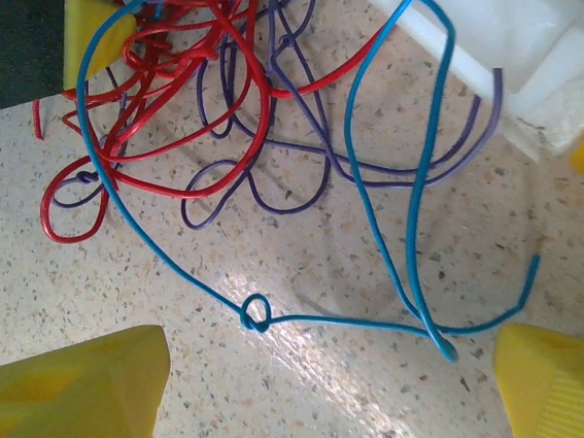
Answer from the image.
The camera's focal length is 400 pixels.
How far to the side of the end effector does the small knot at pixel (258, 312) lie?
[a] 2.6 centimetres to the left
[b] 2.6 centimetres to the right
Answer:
a
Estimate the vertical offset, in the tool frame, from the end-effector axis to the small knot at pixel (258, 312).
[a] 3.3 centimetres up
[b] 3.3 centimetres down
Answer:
b
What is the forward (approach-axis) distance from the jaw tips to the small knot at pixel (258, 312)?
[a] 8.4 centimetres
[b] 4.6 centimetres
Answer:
b
